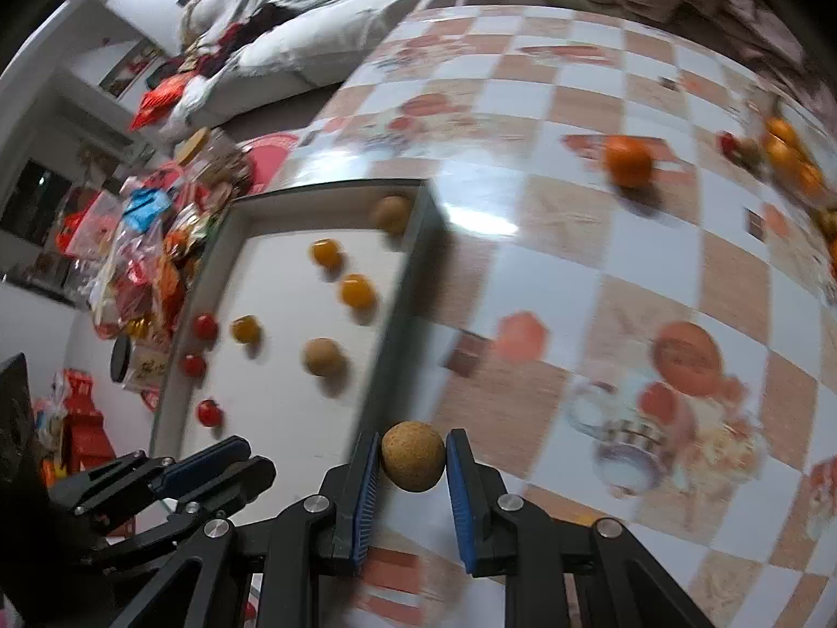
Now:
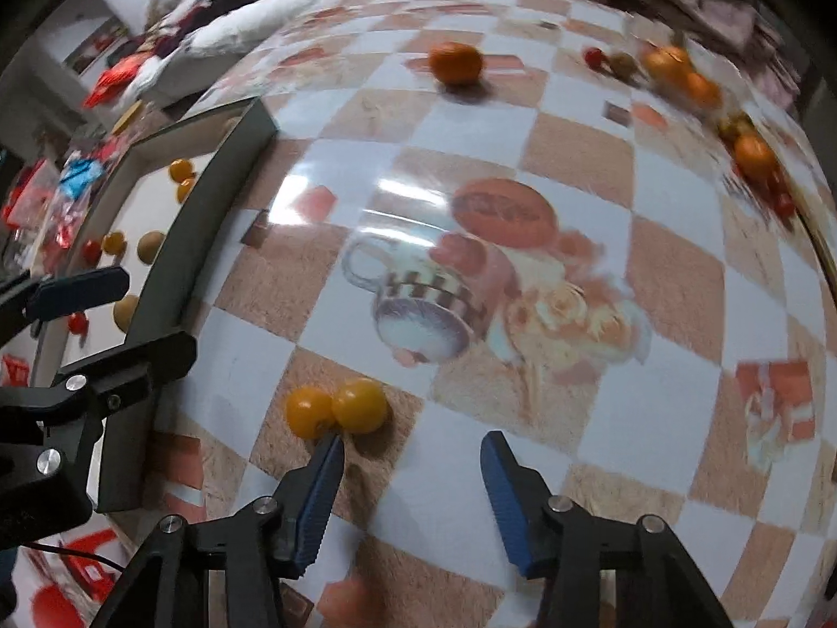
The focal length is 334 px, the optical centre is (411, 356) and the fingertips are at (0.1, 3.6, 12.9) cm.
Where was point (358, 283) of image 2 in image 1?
[582, 429]
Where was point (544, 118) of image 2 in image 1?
[708, 240]
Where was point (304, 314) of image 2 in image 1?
[533, 455]
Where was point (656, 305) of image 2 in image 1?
[773, 432]
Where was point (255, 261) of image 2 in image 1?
[468, 393]
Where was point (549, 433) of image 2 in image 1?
[698, 534]
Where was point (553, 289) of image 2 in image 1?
[716, 431]
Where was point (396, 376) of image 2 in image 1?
[610, 506]
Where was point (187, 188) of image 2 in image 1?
[354, 289]
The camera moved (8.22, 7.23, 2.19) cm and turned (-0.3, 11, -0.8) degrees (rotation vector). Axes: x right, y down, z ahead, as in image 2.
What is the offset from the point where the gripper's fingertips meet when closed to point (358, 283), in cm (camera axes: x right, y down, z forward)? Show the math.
In image 1: (582, 429)
Lens distortion: too large to triangulate
Estimated depth ≈ 15.0 cm
Right of the camera = (x - centre x) * depth / focal length = (358 - 411) * 15.0 / 334 = -2.4 cm
Down from the camera = (y - centre y) * depth / focal length = (283 - 356) * 15.0 / 334 = -3.3 cm
From the fingertips = (right, down, depth) - fingertips = (-2.4, -3.3, 15.0) - (0.1, 3.6, 12.9) = (-2.5, -6.9, 2.1) cm
Between the fingers? no
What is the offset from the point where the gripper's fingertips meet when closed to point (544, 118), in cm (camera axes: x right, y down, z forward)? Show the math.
In image 1: (708, 240)
Lens distortion: too large to triangulate
Estimated depth ≈ 15.5 cm
Right of the camera ≈ 8.2 cm
Down from the camera ≈ -14.7 cm
From the fingertips = (right, down, depth) - fingertips = (8.2, -14.7, 15.5) - (0.1, 3.6, 12.9) = (8.1, -18.3, 2.6) cm
Between the fingers? no
